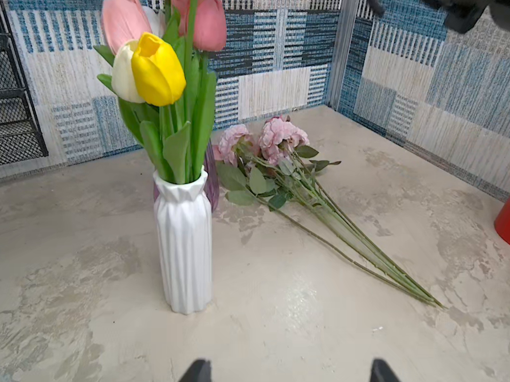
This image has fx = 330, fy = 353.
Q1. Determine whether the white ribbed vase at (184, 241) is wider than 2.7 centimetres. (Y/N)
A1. Y

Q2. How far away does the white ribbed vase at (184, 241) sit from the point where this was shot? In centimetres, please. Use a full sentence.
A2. From where the picture was taken, the white ribbed vase at (184, 241) is about 34.8 centimetres away.

